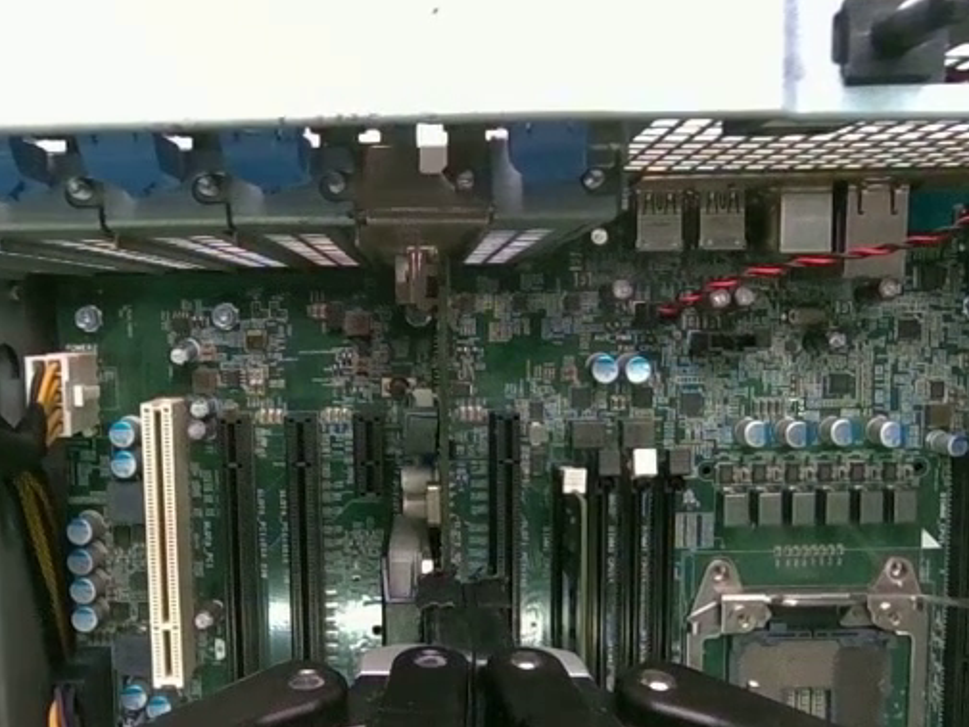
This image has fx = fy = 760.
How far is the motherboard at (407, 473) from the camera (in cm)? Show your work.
Real size ~ 27.4 cm
Edge pixels: (69, 460), (951, 494)
Size in pixels = sqrt((951 - 69)**2 + (494 - 460)**2) = 883 px
Distance from the camera = focal length * real size / size in pixels = 760 * 27.4 / 883 = 23.6 cm
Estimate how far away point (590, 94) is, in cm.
7.9
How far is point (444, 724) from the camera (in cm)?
8.7
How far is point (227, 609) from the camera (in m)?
0.232
